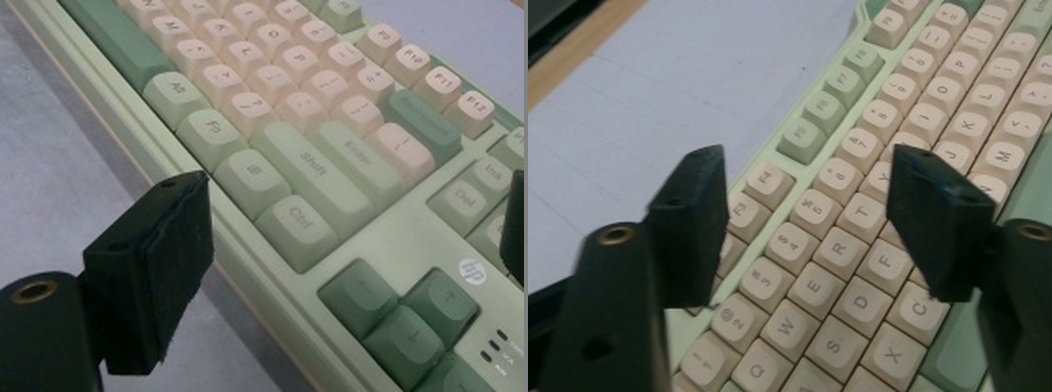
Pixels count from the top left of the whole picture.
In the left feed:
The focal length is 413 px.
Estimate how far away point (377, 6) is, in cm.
30.8
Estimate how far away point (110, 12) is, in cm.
17.2
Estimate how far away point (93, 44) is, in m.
0.168
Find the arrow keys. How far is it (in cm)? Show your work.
Position in the image: (417, 328)
Endpoints: (383, 323), (428, 369)
Apparent size = √((428 − 383)² + (369 − 323)²) = 64 px
Actual size ≈ 1.7 cm
Depth = focal length × actual size ÷ apparent size = 413 × 1.7 ÷ 64 = 11.0 cm
